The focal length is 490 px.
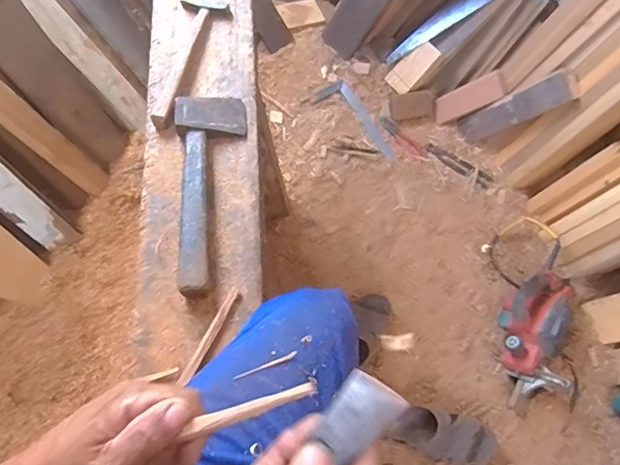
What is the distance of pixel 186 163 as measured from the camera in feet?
2.430

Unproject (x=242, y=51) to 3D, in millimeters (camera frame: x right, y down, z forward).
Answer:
(-121, -322, 873)

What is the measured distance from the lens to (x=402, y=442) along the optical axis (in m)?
1.159

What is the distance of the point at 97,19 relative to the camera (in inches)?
48.51

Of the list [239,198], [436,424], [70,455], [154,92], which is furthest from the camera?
[436,424]

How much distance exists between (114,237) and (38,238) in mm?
169

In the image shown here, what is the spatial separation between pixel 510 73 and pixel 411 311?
27.19 inches

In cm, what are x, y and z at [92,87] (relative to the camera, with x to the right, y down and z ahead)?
(-52.7, -35.0, 118.9)

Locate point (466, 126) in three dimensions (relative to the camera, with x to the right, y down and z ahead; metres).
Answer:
(0.465, -0.313, 1.457)

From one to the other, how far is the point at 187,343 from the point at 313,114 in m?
0.999

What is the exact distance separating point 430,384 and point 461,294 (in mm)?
251

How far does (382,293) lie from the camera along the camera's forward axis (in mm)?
1321

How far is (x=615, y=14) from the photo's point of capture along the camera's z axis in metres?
1.084

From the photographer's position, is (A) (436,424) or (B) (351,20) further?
(B) (351,20)

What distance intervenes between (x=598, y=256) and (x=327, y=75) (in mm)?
915

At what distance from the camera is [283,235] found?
4.429ft

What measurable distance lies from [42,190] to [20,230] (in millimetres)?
143

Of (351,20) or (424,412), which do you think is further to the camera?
(351,20)

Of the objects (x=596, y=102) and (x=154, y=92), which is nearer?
(x=154, y=92)

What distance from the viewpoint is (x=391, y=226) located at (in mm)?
1395

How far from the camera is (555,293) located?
46.24 inches

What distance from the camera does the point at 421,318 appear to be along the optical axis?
4.210 feet

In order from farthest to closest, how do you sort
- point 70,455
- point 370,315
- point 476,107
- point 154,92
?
point 476,107 → point 370,315 → point 154,92 → point 70,455
